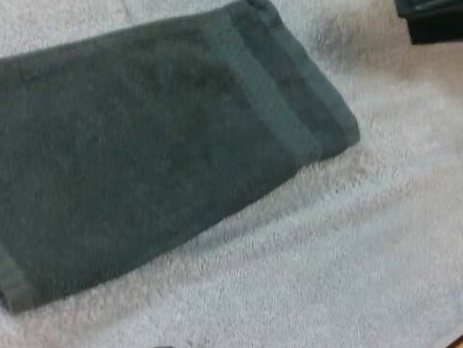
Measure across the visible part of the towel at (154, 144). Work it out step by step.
Physical size ≈ 15.0 cm
Edges: (116, 33), (187, 239)
Apparent size = √((187 - 116)² + (239 - 33)²) = 218 px
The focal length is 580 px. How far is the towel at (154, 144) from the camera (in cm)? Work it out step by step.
Distance = focal length · physical size / apparent size = 580 · 15.0 / 218 = 39.9 cm
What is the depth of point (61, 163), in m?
0.351
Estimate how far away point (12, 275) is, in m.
0.318
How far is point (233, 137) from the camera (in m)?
0.418
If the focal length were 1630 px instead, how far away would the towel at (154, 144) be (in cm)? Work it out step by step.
Distance = focal length · physical size / apparent size = 1630 · 15.0 / 218 = 112.2 cm
